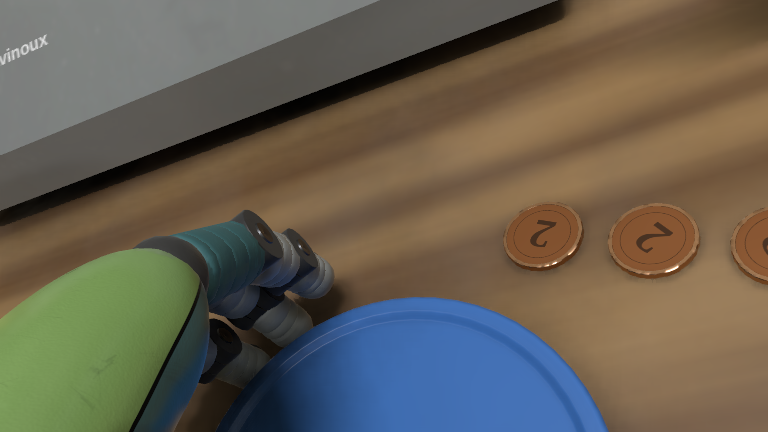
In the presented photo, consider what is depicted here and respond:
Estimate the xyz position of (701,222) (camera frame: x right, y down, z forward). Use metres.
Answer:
(0.089, 0.002, 0.204)

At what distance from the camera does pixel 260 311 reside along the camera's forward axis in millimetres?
217

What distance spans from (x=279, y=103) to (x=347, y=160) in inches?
1.75

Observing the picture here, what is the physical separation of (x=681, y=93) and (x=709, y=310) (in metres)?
0.08

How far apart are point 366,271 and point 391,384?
0.178 feet

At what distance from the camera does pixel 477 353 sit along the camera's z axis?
19.6cm

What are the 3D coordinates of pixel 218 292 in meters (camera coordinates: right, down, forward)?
(-0.035, 0.016, 0.153)

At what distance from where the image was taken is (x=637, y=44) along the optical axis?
25.6cm

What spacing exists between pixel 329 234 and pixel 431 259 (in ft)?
0.15

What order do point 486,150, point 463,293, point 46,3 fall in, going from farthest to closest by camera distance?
point 46,3, point 486,150, point 463,293

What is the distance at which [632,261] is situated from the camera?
0.666 ft

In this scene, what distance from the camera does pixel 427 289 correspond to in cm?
23.0

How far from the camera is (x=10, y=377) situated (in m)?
0.09

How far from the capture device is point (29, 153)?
32.7cm

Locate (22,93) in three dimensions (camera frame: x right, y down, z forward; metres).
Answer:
(-0.162, -0.055, 0.327)

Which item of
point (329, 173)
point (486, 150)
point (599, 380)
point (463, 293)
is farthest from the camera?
point (329, 173)

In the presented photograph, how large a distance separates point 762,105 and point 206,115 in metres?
0.21

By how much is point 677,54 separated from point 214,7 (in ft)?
0.58

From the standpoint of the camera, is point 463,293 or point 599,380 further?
point 463,293

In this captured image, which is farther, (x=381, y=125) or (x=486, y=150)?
(x=381, y=125)

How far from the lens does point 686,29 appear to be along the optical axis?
0.820ft

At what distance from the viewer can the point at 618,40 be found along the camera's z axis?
0.856ft

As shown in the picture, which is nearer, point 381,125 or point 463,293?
point 463,293
